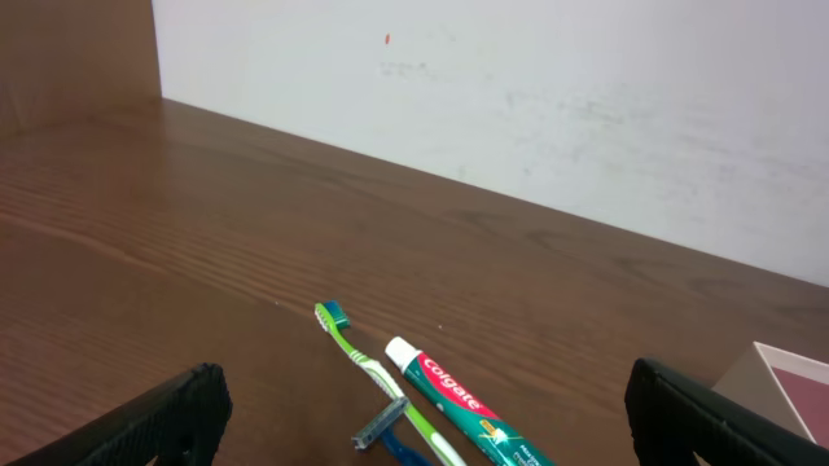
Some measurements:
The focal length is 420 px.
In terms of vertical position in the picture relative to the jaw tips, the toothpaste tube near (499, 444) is further down.
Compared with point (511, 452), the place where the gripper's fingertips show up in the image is higher.
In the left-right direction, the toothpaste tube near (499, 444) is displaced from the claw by 5.1 centimeters right.
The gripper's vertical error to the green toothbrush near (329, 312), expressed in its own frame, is 12.9 centimeters down.
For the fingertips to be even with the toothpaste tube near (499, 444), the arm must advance 10.4 centimeters.
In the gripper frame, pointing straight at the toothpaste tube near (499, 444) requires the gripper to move down.
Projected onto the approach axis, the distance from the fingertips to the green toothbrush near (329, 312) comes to 19.9 centimeters.
